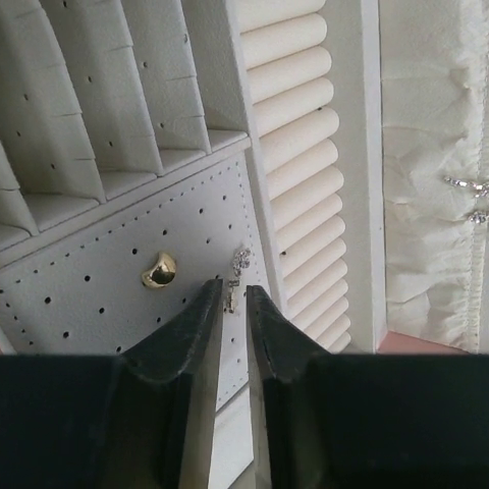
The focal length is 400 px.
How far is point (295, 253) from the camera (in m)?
0.197
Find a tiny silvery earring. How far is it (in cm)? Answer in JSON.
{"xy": [238, 267], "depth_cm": 16.0}
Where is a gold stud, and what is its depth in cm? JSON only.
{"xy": [159, 269], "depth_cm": 12.8}
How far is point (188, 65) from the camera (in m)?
0.121
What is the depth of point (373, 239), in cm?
21.8
